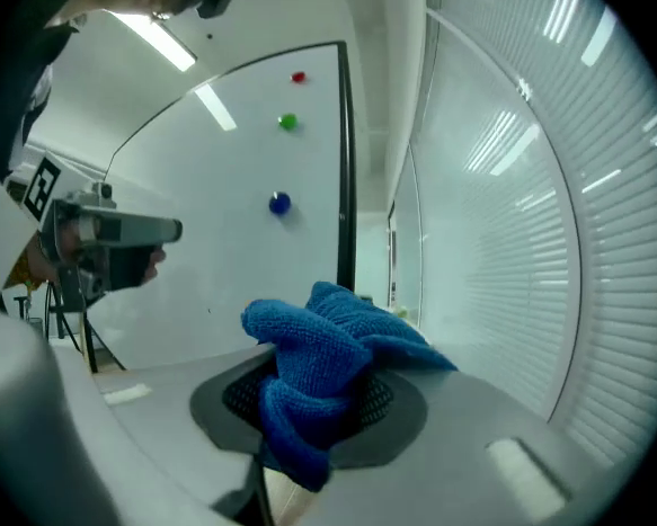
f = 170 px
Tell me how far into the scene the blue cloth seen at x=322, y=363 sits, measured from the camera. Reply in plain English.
It's 0.069 meters away.
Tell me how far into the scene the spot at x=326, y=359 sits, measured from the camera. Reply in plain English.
It's 0.069 meters away.
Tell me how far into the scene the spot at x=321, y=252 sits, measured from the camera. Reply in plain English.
It's 0.200 meters away.
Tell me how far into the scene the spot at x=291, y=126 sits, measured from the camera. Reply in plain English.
It's 0.225 meters away.
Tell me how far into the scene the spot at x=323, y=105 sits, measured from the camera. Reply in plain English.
It's 0.220 meters away.
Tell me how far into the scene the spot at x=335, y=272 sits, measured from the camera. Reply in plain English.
It's 0.196 meters away.
